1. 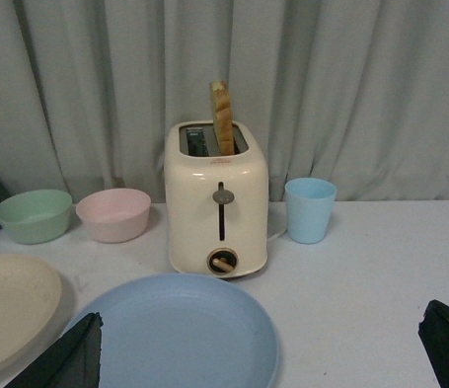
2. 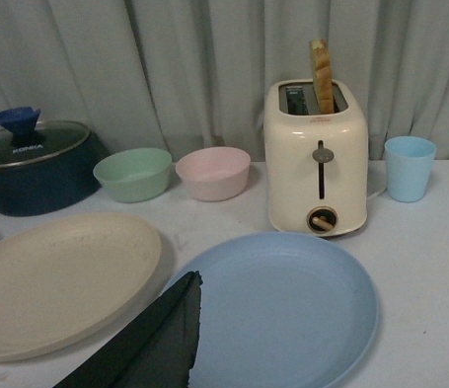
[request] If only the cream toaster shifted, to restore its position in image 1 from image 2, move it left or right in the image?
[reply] left
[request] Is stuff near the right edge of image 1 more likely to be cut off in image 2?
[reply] yes
